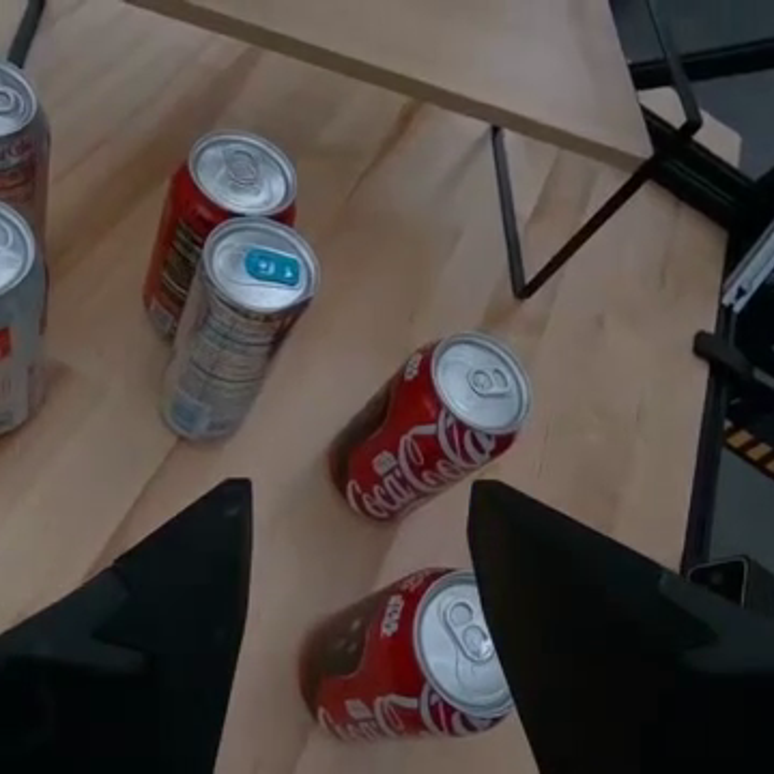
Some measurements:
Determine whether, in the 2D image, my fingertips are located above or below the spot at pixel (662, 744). above
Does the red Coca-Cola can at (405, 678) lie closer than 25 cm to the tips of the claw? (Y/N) Y
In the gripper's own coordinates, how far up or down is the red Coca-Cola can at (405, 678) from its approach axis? down 13.6 cm
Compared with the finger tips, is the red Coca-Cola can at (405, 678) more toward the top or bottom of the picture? bottom
